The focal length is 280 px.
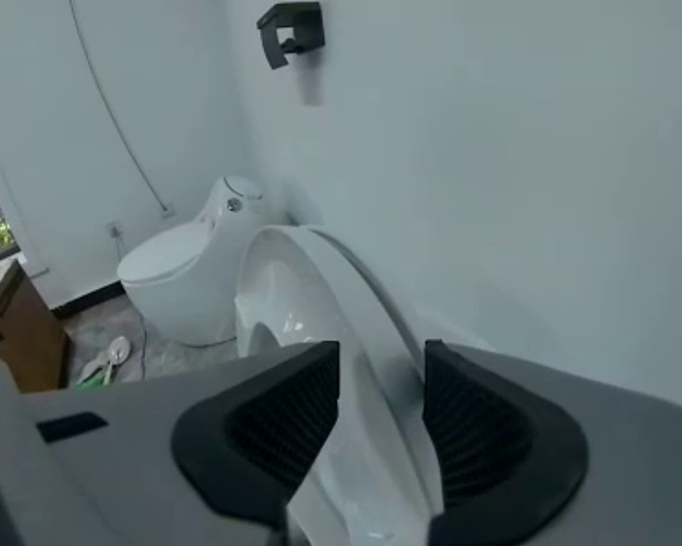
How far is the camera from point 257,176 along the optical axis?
149.8 centimetres

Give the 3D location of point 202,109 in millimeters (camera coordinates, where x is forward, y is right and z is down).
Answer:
(1285, -791, -851)

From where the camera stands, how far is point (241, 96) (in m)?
1.212

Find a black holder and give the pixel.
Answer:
[286,32]

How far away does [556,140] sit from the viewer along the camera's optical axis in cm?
21.3

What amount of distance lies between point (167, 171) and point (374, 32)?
145.6 cm

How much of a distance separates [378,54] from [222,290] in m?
0.918

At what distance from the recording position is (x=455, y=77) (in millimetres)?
280

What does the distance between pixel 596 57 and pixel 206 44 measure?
170.4 cm

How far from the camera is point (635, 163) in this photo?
0.511ft

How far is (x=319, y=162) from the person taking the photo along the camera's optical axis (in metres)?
0.752

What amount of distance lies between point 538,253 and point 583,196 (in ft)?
0.332

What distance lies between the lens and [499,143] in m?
0.277

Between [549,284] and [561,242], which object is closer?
[561,242]

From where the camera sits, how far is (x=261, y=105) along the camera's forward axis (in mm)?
1001

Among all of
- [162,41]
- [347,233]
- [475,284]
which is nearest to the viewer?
[475,284]

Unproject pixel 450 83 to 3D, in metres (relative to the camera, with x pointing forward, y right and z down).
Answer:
(0.291, 0.142, -0.248)

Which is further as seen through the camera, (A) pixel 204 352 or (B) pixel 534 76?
(A) pixel 204 352
